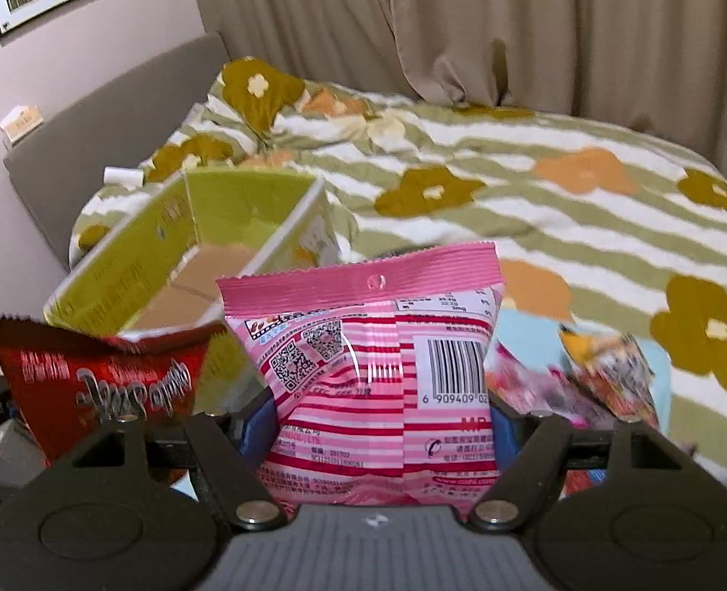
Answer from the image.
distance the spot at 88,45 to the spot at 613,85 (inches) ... 72.6
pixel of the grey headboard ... 113,141
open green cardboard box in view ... Yes.
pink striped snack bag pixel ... 364,355
